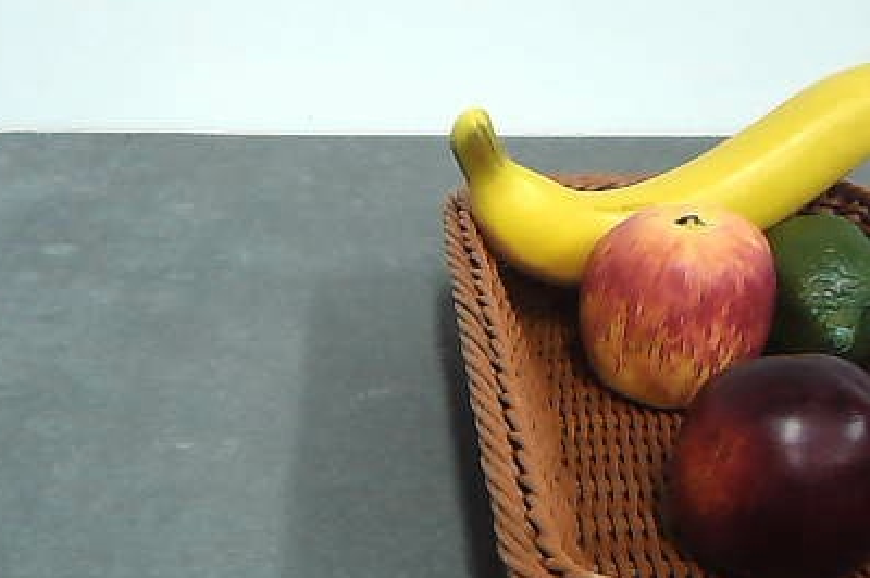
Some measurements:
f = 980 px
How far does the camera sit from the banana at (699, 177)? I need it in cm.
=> Around 40.3 centimeters.
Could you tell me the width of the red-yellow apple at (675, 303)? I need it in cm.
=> Around 6.8 centimeters.
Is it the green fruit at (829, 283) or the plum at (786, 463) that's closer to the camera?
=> The plum.
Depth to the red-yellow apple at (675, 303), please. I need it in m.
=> Around 0.340 meters.
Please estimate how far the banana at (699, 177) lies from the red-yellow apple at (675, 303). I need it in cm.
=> Around 9.1 centimeters.
